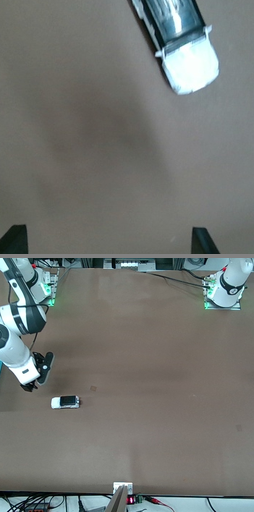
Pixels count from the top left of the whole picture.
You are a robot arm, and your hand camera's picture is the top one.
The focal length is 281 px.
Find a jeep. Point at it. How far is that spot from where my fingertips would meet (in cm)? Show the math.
Where the fingertips would meet: at (112, 234), depth ≈ 16.4 cm
Jeep: at (176, 26), depth ≈ 25.7 cm
Ahead = object depth − fingertip depth = 25.7 − 16.4 = 9.3 cm
Right of the fingertips ≈ 5.3 cm
Down from the fingertips ≈ -15.7 cm
Total distance = √(ahead² + right² + down²) = √(9.3² + 5.3² + (-15.7)²) = 19.0 cm
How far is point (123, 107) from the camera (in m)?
0.311
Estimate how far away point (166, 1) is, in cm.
25.3
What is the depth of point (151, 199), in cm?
33.6
